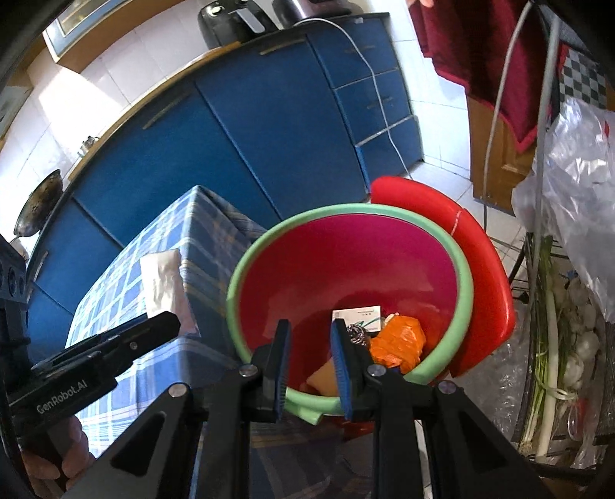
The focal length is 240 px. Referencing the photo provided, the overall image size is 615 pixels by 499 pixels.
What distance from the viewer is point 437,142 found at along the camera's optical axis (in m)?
0.856

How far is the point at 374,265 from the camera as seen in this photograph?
0.343 meters

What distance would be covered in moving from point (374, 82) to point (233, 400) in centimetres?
98.6

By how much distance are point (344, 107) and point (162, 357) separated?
85.4 cm

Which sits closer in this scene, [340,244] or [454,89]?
[340,244]

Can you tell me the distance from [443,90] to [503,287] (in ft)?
2.998

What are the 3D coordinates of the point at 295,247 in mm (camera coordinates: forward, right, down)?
(315, -18, -25)

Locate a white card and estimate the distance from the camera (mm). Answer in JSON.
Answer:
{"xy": [358, 315], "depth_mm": 403}

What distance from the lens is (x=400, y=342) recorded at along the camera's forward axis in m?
0.316

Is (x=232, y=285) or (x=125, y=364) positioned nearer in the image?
(x=125, y=364)

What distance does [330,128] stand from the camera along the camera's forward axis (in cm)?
70.7

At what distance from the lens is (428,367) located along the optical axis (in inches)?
5.42

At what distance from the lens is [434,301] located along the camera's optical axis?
273 millimetres

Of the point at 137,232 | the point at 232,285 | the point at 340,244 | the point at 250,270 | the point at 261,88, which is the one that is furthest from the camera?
the point at 137,232

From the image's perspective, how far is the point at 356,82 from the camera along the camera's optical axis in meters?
0.637

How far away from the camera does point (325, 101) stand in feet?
2.091

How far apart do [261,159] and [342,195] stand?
37.1cm

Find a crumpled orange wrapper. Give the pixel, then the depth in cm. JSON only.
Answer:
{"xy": [398, 342], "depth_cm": 31.8}

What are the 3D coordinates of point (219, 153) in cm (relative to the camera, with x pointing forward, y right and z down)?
(58.2, -25.3, -32.1)
